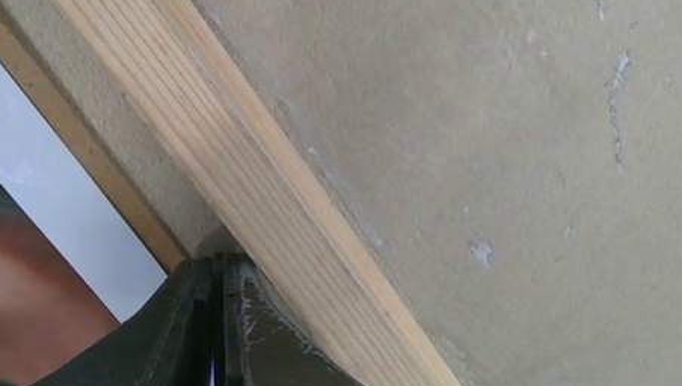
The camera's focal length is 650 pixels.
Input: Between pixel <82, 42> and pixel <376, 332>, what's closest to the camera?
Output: The nearer one is pixel <82, 42>.
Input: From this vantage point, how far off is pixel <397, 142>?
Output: 6.0 inches.
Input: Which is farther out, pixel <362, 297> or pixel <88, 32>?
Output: Pixel <362, 297> is further.
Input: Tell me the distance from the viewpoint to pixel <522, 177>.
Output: 6.5 inches or so.
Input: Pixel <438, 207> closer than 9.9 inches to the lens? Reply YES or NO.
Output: YES
